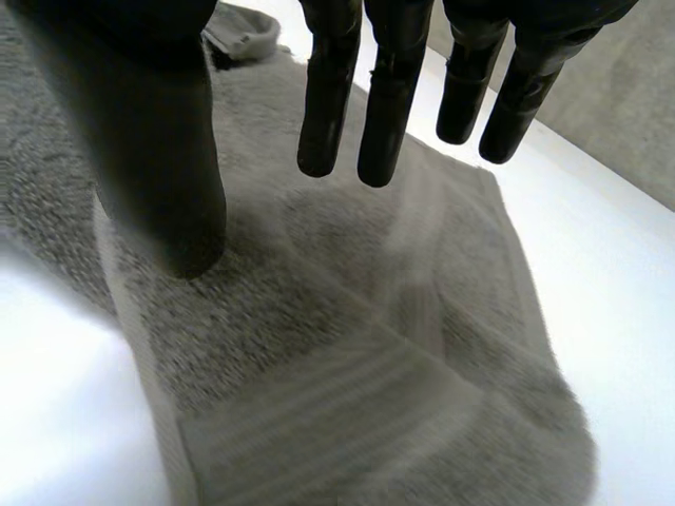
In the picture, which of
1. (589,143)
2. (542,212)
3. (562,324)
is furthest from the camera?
(589,143)

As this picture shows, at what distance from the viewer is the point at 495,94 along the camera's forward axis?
2.268 feet

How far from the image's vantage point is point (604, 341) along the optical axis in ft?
1.139

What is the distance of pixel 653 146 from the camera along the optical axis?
567 mm

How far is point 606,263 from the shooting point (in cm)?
42.8

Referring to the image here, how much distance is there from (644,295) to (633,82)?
34.0cm

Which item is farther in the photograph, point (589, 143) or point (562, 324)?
point (589, 143)

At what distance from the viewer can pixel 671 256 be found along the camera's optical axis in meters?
0.473

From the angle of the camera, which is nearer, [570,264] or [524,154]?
[570,264]

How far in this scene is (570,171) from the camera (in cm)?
55.8

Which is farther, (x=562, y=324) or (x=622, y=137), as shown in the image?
(x=622, y=137)

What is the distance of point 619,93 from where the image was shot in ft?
1.921

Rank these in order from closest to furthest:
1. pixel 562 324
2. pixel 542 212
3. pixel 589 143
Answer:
pixel 562 324, pixel 542 212, pixel 589 143

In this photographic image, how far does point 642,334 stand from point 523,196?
18.5 cm

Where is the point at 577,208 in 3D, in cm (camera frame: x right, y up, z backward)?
(29.0, 4.9, -49.1)

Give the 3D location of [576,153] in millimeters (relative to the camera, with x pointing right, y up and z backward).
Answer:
(357, 142, -606)

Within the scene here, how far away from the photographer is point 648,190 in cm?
57.9

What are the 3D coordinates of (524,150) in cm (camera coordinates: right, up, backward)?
(26.0, 13.5, -56.3)

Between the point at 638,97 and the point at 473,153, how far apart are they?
26.8 centimetres

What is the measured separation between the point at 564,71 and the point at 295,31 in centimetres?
41.3

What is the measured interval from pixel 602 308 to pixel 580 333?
0.052 metres

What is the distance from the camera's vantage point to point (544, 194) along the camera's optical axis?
494 millimetres

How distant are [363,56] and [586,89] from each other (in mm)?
337
